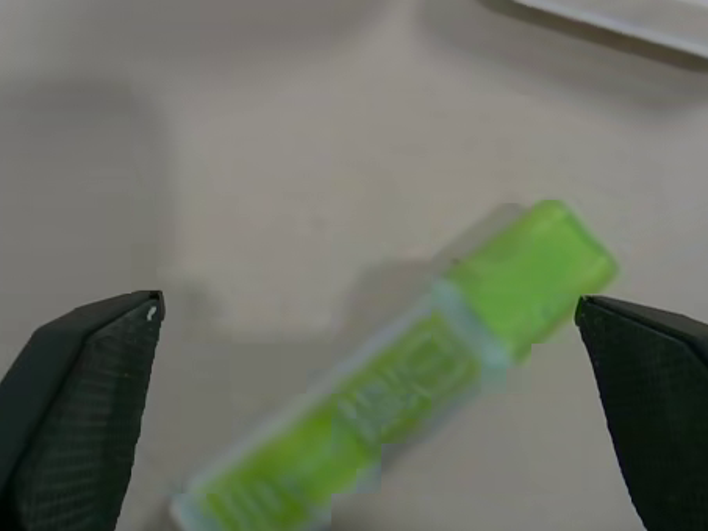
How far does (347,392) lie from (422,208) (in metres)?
0.057

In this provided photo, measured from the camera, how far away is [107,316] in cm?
8.4

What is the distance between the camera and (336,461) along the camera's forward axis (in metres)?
0.131

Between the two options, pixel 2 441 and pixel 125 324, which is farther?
pixel 125 324

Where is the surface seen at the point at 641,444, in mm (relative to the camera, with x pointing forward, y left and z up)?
(85, -39, -25)

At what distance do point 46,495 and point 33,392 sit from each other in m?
0.011

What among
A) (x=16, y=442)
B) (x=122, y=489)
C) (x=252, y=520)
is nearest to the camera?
(x=16, y=442)

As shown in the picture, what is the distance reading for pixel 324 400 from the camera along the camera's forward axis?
0.446ft

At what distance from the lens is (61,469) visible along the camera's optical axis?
6.5 centimetres

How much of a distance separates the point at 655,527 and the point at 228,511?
0.270 ft

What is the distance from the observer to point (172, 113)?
166 millimetres

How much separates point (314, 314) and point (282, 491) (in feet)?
0.150

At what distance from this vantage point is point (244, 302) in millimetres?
157

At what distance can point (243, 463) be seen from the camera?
0.131 m

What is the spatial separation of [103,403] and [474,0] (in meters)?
0.159

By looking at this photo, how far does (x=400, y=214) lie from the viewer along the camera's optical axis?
166 mm

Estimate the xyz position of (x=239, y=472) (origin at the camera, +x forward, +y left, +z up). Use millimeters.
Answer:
(130, 24, -44)

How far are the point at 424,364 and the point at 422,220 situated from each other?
45 mm

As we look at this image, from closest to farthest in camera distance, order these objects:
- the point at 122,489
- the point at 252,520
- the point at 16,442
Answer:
the point at 16,442
the point at 122,489
the point at 252,520

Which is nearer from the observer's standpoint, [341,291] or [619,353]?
[619,353]

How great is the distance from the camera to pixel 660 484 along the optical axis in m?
0.080

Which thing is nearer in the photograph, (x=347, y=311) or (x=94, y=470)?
(x=94, y=470)

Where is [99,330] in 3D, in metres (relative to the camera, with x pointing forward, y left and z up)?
(0.077, 0.033, -0.008)
